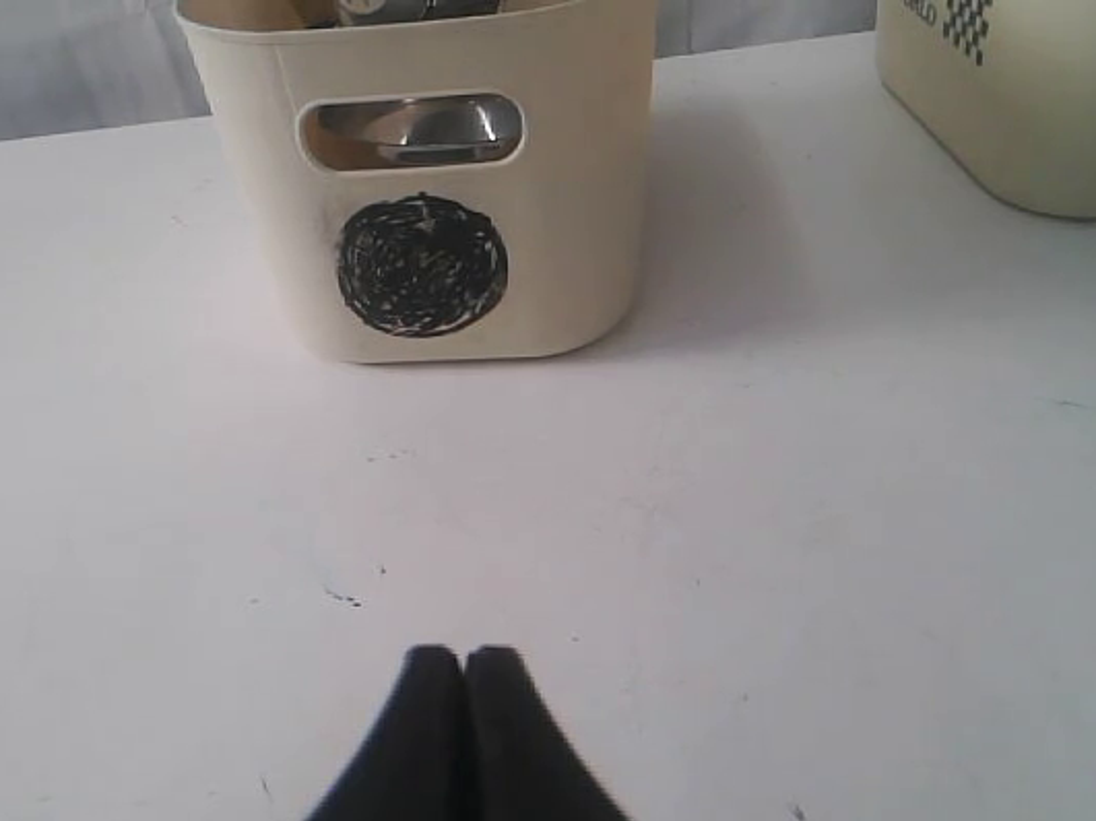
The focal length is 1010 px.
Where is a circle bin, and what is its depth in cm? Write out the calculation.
Position in the image: (585, 207)
Opposite edges: (246, 182), (645, 182)
Span in the image = 645 - 246 = 399 px
Actual span ≈ 15.3 cm
Distance = focal length · actual span / span in the image = 1010 · 15.3 / 399 = 38.7 cm
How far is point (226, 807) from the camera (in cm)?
27.5
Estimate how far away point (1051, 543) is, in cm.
31.9
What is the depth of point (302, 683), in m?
0.306
